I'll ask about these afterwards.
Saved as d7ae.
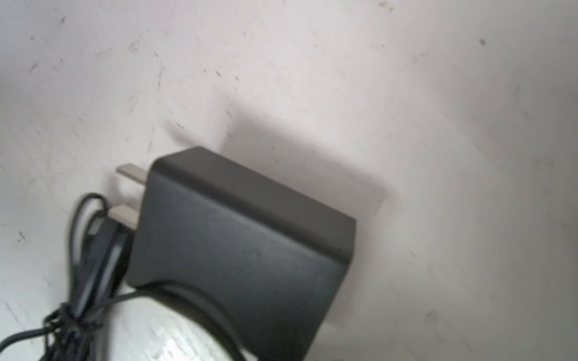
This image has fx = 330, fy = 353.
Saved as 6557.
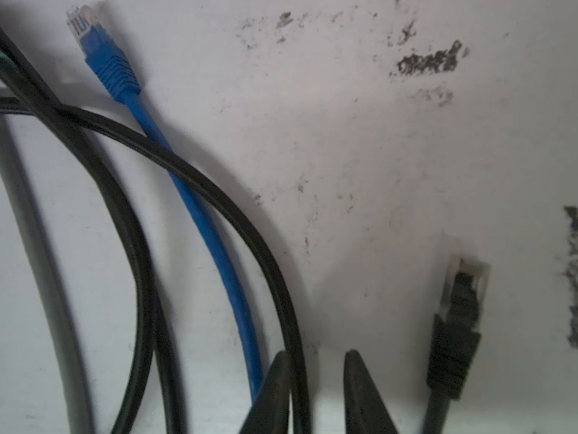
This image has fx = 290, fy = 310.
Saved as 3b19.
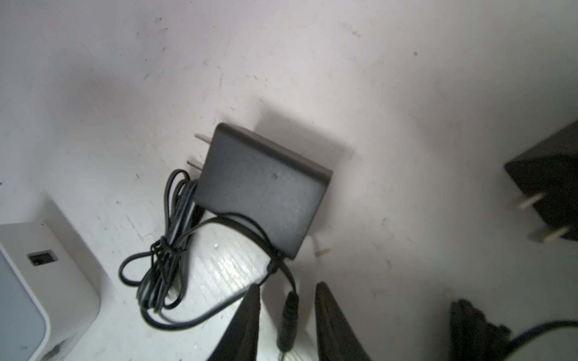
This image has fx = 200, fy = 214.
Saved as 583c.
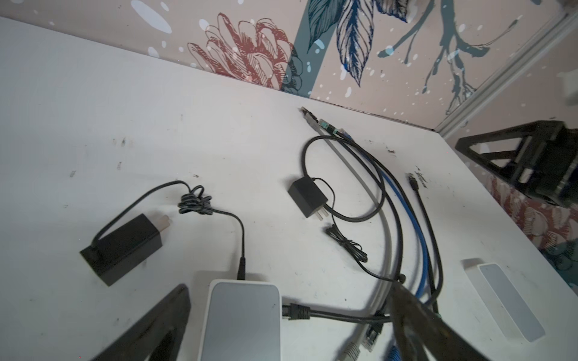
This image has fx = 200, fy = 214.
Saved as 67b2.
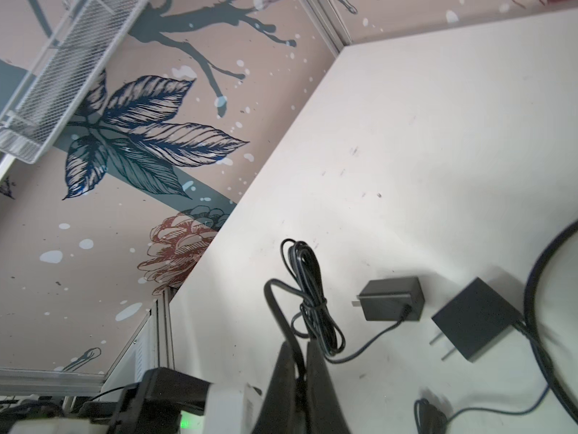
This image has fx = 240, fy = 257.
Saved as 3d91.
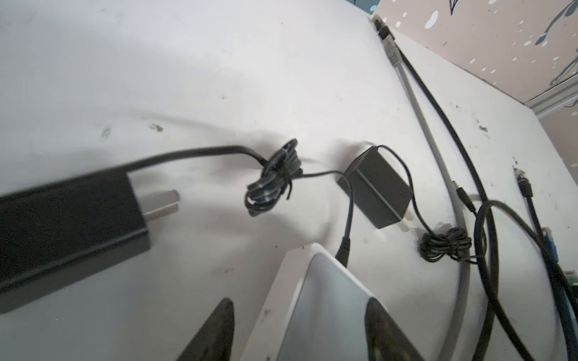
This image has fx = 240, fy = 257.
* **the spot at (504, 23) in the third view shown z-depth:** 9.4 centimeters.
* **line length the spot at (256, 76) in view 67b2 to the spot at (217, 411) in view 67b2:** 57.8 centimeters.
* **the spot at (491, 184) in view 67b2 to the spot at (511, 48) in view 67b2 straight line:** 17.3 centimeters.
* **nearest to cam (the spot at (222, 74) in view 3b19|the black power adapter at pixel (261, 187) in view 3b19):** The black power adapter at pixel (261, 187) in view 3b19.
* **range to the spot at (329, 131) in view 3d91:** 20.9 centimeters.
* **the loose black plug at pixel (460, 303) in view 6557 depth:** 9.3 centimeters.
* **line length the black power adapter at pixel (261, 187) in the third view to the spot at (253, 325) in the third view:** 5.0 centimeters.
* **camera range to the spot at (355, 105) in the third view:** 10.2 centimeters.
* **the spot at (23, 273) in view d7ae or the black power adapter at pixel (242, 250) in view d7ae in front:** The black power adapter at pixel (242, 250) in view d7ae.
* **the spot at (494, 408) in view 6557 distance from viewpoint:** 9.6 centimeters.
